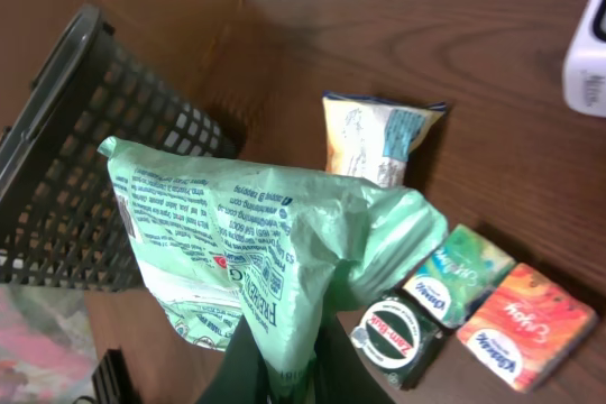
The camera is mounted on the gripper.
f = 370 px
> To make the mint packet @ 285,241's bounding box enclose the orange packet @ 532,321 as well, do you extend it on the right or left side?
Right.
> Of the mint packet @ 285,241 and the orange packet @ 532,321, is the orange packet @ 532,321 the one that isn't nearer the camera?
Yes.
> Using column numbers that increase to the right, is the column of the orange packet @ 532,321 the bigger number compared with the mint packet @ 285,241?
Yes.
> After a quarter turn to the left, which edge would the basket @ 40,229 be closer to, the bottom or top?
Bottom.
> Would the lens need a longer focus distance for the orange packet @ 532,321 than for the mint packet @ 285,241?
Yes.
